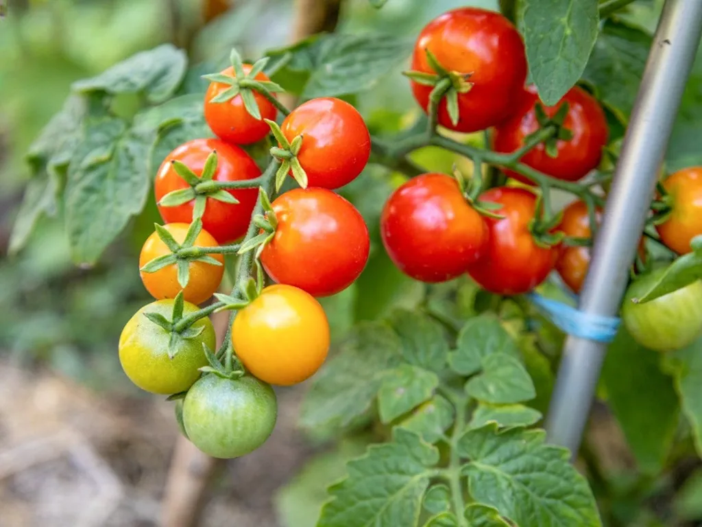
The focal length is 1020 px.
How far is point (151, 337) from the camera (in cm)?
25.1
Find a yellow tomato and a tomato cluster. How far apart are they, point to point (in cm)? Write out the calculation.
Yellow tomato: at (282, 335), depth ≈ 24.4 cm
Tomato cluster: at (287, 258), depth ≈ 26.3 cm
Difference in the image plane ≈ 1.9 cm
Depth difference = 26.3 − 24.4 = 1.9 cm
Distance = √(difference in the image plane² + depth difference²) = √(1.9² + 1.9²) = 2.7 cm
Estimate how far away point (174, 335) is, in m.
0.246
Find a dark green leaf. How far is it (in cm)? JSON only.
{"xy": [103, 187], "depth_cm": 34.6}
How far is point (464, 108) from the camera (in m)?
0.315
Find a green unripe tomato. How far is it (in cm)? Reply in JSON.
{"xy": [229, 415], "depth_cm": 24.4}
